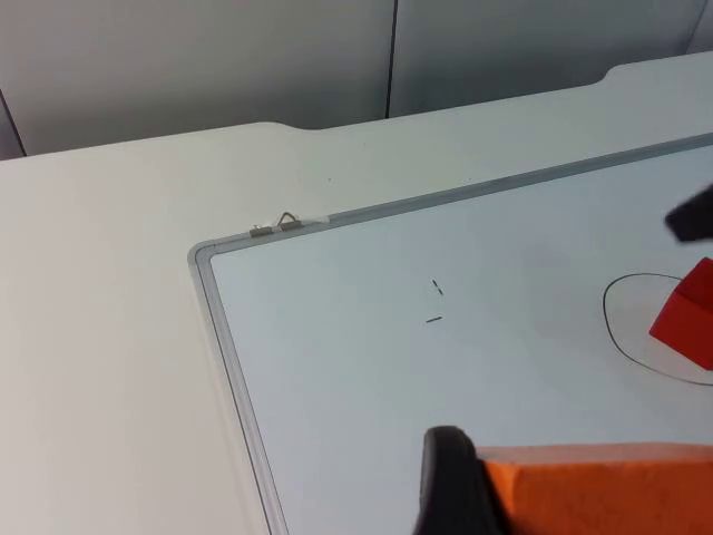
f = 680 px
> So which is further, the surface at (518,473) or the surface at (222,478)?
The surface at (222,478) is further.
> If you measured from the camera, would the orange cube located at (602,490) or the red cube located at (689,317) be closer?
Should be the orange cube.
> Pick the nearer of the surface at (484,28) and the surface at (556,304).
The closer one is the surface at (556,304).
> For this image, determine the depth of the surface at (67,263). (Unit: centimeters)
56.2 centimetres, roughly.
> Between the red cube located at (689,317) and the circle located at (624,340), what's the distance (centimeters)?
roughly 5.0 centimetres
